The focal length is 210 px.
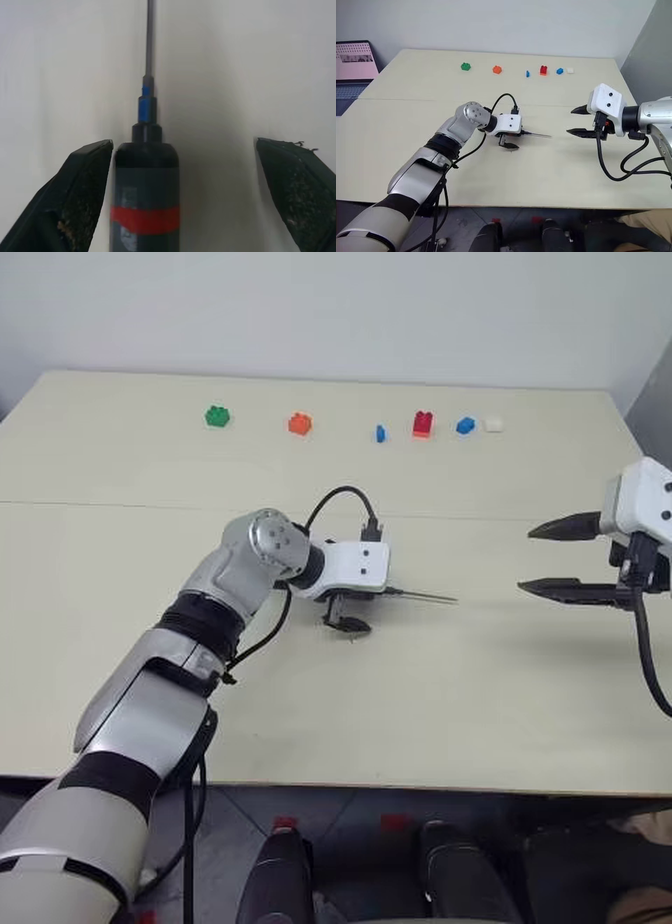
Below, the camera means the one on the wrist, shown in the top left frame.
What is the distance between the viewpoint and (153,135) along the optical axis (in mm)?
98

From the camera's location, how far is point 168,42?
11.5 cm

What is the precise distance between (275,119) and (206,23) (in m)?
0.064

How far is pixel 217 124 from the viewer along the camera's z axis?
109 mm

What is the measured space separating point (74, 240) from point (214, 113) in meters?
0.082

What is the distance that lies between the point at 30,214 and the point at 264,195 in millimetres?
95

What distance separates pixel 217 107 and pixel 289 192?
52mm

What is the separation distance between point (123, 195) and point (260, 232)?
66 millimetres

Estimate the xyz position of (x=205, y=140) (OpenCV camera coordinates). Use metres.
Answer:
(0.020, 0.007, 0.108)

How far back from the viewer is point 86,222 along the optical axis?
0.070 metres

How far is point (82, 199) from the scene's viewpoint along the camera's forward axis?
6.8 centimetres

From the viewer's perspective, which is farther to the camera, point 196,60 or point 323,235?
point 196,60

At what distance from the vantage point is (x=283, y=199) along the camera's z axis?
0.078m

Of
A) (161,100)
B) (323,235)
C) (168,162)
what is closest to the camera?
(323,235)

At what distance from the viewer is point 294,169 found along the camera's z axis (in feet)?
0.232

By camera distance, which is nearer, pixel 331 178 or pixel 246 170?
pixel 331 178

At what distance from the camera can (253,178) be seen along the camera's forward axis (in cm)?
10.2

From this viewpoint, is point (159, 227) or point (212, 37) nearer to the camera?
point (159, 227)

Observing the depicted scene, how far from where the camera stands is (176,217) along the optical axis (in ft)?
0.284

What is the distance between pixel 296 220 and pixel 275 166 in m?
0.020

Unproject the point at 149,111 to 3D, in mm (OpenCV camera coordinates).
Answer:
(-9, -8, 103)

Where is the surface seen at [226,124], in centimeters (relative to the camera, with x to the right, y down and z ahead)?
(3.1, -0.2, 10.8)

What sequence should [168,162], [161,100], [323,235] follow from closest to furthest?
[323,235], [168,162], [161,100]
